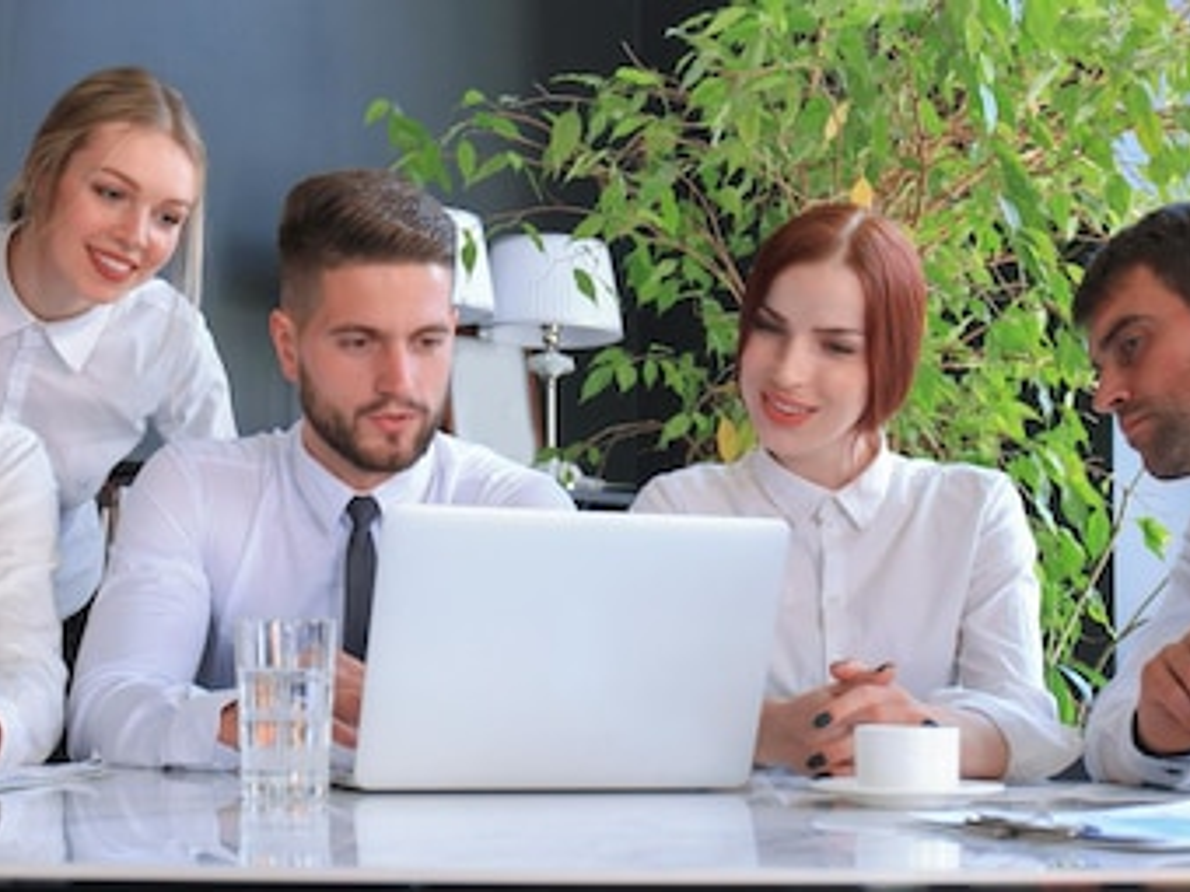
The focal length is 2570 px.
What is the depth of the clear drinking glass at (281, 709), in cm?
182.0
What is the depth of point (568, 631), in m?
2.051
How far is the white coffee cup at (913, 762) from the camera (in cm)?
205.1
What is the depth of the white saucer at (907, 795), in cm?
201.5
